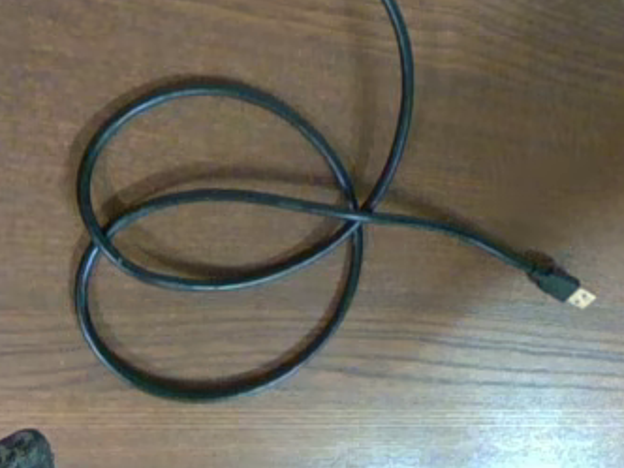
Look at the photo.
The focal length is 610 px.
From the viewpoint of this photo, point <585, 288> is 34 centimeters away.
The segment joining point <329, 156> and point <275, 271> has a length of 6 centimeters.
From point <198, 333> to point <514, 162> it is 18 centimeters.
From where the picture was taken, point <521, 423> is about 34 centimeters away.
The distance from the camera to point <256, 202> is 29 centimeters.
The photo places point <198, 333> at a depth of 29 centimeters.
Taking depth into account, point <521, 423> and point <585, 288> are 9 centimeters apart.
